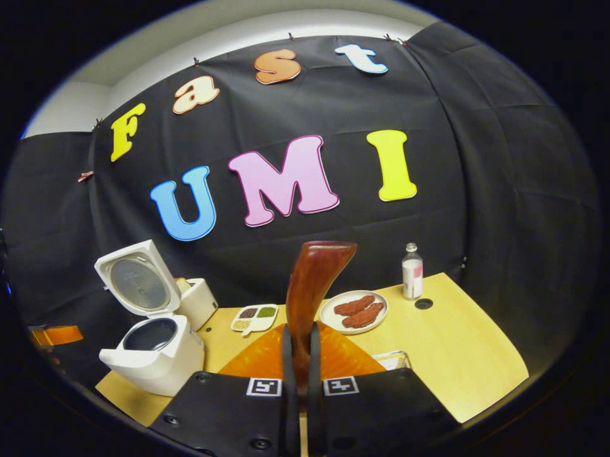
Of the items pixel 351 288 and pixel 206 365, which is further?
pixel 351 288

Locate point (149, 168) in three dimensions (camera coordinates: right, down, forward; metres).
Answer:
(-0.711, -0.321, 0.691)

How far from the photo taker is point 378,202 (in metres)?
0.703

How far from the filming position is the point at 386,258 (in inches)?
29.25

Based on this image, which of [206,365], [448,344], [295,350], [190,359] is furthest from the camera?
[206,365]

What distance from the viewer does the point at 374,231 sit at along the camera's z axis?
2.376ft

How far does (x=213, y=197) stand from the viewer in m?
0.727

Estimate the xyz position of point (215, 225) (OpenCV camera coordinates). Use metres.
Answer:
(-0.356, -0.017, 0.752)

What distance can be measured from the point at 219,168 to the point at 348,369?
0.794 metres

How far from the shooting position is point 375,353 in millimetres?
364

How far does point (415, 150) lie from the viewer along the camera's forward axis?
0.656 metres

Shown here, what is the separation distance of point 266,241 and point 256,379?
0.707 meters

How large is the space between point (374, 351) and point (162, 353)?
47.1 cm

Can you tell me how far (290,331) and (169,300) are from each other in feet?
1.706

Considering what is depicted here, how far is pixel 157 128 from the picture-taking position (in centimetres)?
65.6

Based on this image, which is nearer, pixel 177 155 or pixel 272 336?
pixel 272 336

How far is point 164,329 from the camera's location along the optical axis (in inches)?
16.15

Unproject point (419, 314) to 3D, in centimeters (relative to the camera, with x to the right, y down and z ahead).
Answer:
(31.4, 26.2, 44.1)

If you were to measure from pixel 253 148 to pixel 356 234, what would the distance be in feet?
1.722

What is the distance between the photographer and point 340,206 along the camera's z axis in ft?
2.340

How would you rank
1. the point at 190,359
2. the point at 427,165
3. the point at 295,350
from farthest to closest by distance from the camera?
the point at 427,165, the point at 190,359, the point at 295,350

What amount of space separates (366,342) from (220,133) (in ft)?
3.030

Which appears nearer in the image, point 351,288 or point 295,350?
point 295,350
